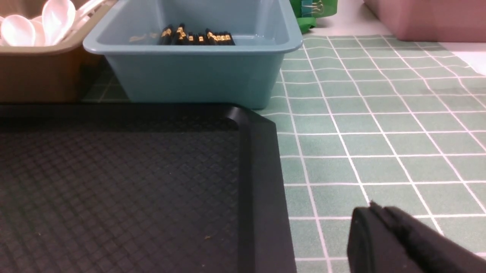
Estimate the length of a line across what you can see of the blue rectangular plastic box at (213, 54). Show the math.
Real size: about 18.4 cm
Edge pixels: (100, 54), (284, 54)
Size in the image = 284 - 100 = 184 px
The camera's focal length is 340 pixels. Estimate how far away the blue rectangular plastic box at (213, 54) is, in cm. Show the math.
Distance from the camera = focal length * real size / size in the image = 340 * 18.4 / 184 = 34.0 cm
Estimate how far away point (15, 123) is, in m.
0.387
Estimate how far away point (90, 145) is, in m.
0.359
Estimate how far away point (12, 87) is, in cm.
39.0
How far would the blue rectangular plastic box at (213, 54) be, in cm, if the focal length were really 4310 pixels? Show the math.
Distance from the camera = focal length * real size / size in the image = 4310 * 18.4 / 184 = 431.0 cm
